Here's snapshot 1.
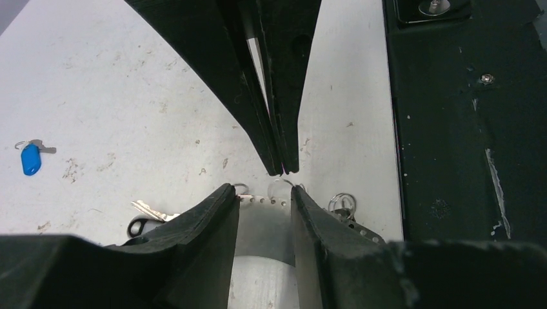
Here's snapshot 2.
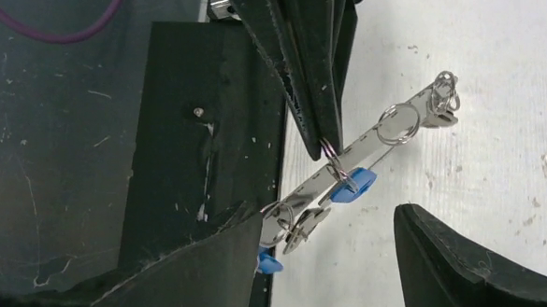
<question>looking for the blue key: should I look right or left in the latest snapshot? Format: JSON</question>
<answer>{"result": "right"}</answer>
